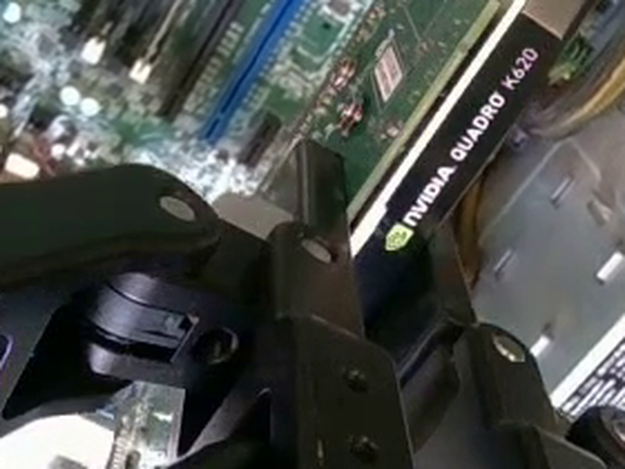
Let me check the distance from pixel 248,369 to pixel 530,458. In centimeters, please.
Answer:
roughly 3.3 centimeters
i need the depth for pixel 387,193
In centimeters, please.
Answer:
roughly 14.2 centimeters
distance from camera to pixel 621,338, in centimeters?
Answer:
roughly 27.7 centimeters
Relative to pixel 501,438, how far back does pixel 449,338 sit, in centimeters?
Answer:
roughly 2.7 centimeters
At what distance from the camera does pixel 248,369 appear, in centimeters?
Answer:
roughly 10.2 centimeters
